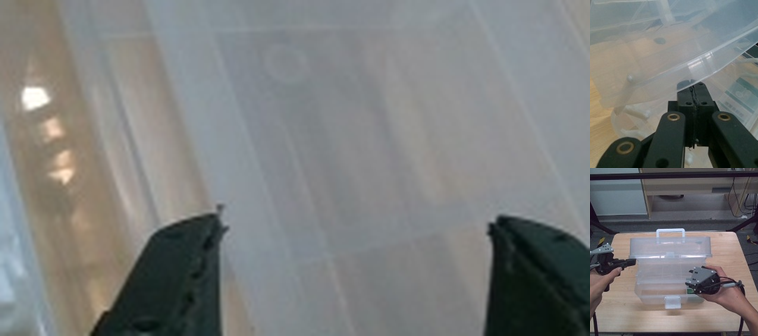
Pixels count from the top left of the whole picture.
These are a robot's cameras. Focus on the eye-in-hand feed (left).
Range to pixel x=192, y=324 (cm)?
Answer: Around 8.2 cm
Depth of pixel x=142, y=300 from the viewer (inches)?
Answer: Around 3.2 in
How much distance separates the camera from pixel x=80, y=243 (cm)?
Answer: Around 28.3 cm
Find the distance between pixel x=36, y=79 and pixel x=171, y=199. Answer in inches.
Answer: Around 3.3 in
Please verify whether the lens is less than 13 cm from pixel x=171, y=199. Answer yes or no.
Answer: No
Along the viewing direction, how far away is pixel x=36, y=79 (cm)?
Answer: Around 31.2 cm
